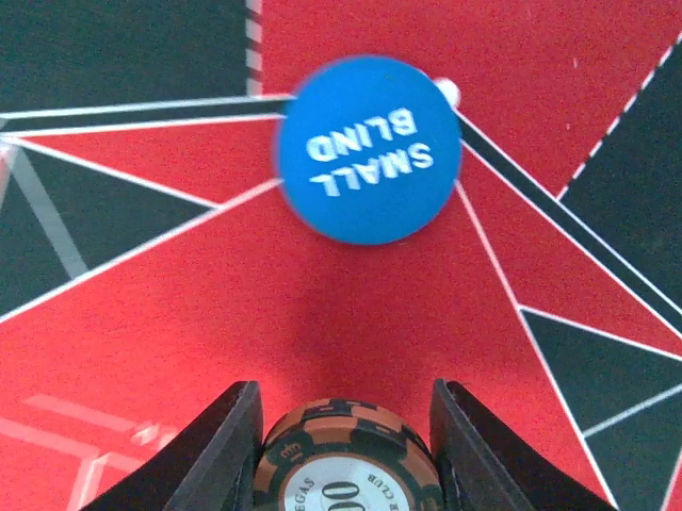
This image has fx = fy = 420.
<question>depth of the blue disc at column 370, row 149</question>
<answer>approx. 10.8 centimeters</answer>
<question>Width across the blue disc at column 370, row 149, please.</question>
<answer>approx. 4.8 centimeters</answer>
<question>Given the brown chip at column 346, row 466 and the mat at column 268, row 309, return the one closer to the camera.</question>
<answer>the brown chip</answer>
